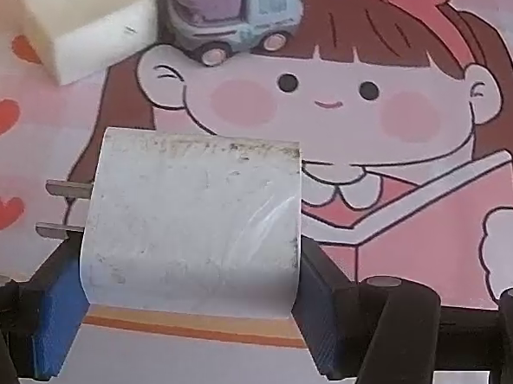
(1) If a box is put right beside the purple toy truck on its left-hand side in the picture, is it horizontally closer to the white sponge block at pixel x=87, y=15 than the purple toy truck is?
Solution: yes
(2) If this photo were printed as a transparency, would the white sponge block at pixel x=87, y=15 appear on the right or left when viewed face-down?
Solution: right
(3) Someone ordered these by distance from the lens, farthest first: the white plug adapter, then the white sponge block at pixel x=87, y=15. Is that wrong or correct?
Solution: wrong
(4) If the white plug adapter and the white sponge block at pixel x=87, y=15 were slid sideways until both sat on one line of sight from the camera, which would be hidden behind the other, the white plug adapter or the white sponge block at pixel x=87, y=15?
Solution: the white sponge block
